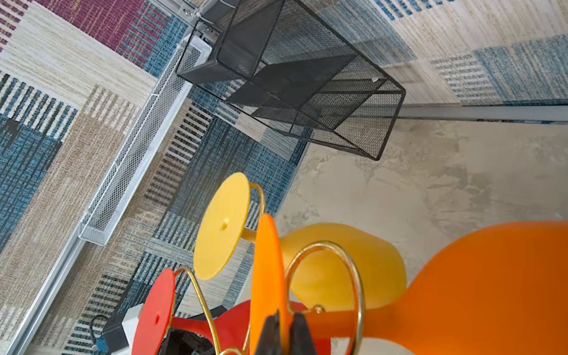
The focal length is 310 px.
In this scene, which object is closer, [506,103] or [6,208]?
[506,103]

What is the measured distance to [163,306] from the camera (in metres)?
0.267

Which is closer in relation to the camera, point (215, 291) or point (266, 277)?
point (266, 277)

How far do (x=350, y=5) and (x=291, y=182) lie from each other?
47.6 cm

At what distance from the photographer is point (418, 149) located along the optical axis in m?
0.555

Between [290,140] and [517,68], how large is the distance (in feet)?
1.923

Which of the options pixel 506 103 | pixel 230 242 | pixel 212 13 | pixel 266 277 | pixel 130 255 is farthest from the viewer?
pixel 130 255

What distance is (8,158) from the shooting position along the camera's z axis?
61.7cm

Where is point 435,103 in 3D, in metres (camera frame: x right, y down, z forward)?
(0.279, -0.128, 0.571)

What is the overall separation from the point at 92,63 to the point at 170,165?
0.863 ft

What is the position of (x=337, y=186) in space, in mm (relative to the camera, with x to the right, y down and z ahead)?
(116, 16, 691)

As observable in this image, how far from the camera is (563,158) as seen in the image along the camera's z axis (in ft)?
1.242

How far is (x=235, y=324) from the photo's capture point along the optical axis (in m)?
0.309

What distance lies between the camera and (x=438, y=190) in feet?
1.622

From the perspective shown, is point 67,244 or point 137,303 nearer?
point 67,244

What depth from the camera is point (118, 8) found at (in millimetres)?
658

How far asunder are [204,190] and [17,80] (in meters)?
0.434

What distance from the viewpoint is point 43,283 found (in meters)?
0.687

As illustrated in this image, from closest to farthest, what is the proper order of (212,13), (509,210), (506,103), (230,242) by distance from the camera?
(230,242)
(509,210)
(506,103)
(212,13)

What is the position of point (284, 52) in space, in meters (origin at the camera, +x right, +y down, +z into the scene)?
(0.000, -0.269, 0.702)

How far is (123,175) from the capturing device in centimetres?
65.3

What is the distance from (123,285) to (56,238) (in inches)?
7.04

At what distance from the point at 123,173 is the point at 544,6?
2.323ft
